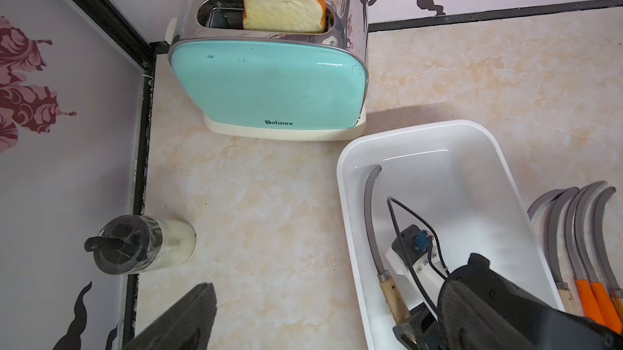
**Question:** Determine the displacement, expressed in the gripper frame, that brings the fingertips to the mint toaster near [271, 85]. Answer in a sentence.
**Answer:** Relative to the jaws and in their own frame, the mint toaster near [271, 85] is 6.4 centimetres left, 3.1 centimetres up and 23.3 centimetres forward.

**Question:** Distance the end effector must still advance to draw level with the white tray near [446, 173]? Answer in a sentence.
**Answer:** The approach depth from the fingertips to the white tray near [446, 173] is about 30.1 centimetres.

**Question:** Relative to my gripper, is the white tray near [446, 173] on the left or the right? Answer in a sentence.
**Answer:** To reach the white tray near [446, 173], the hand has to go right.

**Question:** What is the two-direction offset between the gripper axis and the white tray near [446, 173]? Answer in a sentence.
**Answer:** In the tool frame, pointing the fingers straight at the white tray near [446, 173] calls for a shift of 20.5 centimetres right and 12.0 centimetres down.

